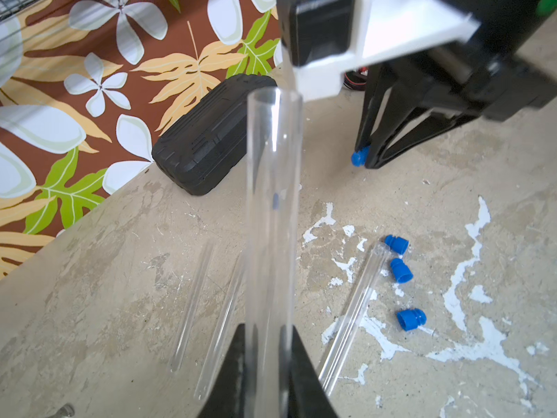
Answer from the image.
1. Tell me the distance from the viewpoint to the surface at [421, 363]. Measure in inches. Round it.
approximately 8 in
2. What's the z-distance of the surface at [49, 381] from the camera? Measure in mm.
approximately 286 mm
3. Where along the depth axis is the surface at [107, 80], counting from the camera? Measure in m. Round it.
approximately 0.41 m
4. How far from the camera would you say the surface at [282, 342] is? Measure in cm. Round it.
approximately 7 cm
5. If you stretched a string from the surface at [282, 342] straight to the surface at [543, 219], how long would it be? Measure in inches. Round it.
approximately 12 in
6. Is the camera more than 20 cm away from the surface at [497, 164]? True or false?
true
